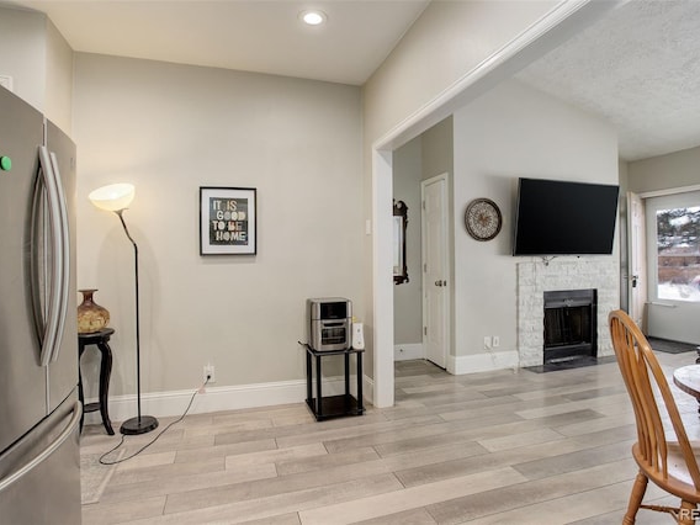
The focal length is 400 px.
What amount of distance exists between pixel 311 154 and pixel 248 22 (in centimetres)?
114

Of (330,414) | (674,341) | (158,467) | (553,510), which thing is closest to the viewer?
(553,510)

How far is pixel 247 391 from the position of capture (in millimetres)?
3431

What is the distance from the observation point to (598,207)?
4816 mm

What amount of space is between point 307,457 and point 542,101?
4.68 metres

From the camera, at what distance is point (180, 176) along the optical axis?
131 inches

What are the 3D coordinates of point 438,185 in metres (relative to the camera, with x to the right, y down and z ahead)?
(1.05, -0.91, 4.72)

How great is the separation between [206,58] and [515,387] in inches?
158

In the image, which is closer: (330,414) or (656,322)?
(330,414)

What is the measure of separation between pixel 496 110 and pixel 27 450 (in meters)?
4.83

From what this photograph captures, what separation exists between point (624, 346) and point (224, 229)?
9.47ft

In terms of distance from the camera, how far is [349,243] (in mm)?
3708

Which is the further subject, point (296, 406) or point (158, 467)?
point (296, 406)

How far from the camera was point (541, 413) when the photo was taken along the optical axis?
3.20 m

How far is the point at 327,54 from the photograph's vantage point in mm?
3148

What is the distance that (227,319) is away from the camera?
11.2 ft

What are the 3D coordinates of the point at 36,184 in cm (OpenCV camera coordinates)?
(-101, -25, 134)

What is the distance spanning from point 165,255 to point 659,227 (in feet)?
22.5

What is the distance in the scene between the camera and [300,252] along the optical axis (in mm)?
3593

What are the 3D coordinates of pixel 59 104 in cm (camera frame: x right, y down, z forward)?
(-203, -111, 291)

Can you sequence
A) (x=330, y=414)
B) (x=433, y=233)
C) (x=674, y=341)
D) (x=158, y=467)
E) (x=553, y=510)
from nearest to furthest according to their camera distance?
1. (x=553, y=510)
2. (x=158, y=467)
3. (x=330, y=414)
4. (x=433, y=233)
5. (x=674, y=341)

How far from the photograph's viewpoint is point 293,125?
11.7 ft

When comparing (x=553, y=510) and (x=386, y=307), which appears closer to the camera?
(x=553, y=510)
